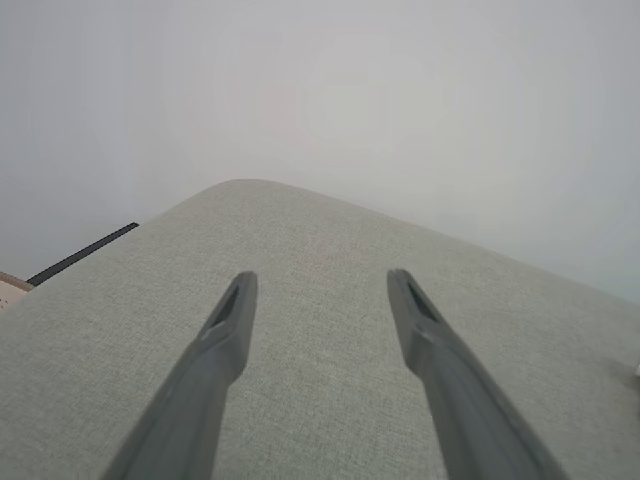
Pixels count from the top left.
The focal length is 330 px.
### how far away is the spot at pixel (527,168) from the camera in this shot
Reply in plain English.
Along the camera's viewing axis, the spot at pixel (527,168) is 0.547 metres out.

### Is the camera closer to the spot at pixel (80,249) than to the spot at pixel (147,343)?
No

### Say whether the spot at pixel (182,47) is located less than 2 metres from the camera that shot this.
Yes

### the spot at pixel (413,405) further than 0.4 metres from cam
No

